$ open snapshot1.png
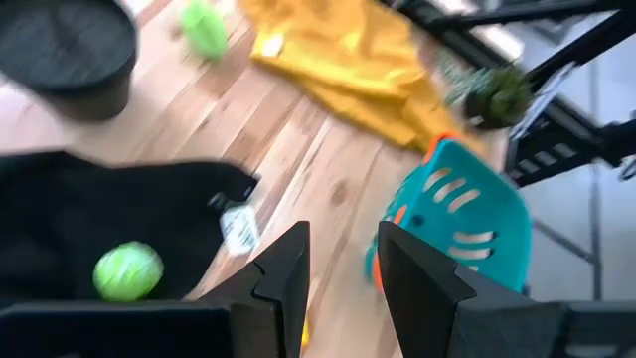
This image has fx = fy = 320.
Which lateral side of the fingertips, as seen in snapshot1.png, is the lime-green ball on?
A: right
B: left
B: left
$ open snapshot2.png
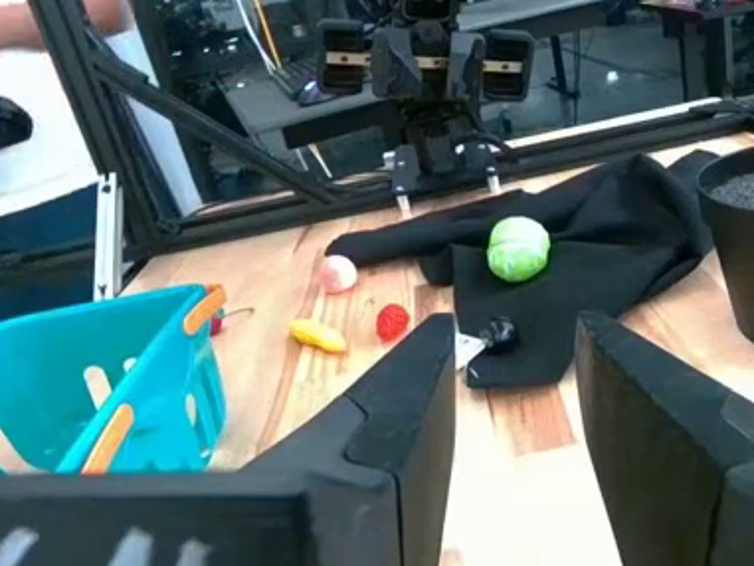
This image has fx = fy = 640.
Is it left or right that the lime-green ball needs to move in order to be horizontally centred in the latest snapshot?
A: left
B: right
A: left
